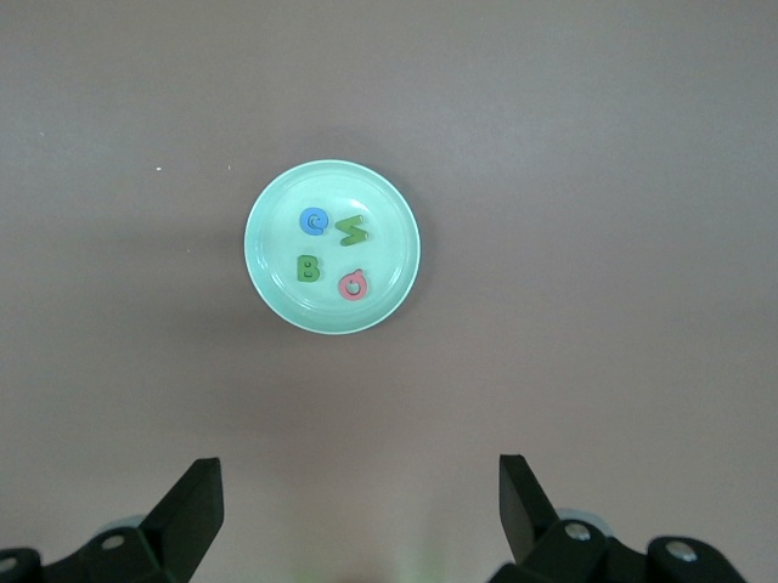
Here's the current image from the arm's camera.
How far left or right of the fingertips is the sky blue plate @ (333, 245)?
=> left by 53 millimetres
What is the depth value of the sky blue plate @ (333, 245)?
=> 548 millimetres
Find how much the sky blue plate @ (333, 245) is above or below the end effector axis, per the wrist camera.
=> up by 70 millimetres
